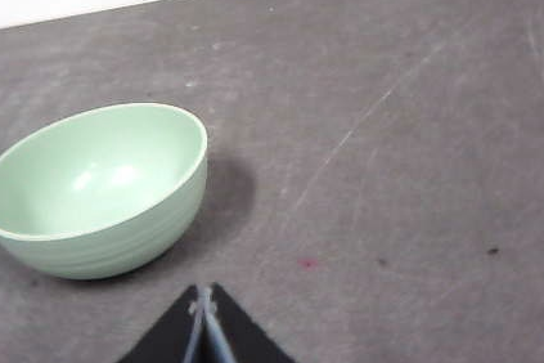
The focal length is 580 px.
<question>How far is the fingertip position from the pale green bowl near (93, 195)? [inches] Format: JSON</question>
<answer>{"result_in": 11.2}</answer>
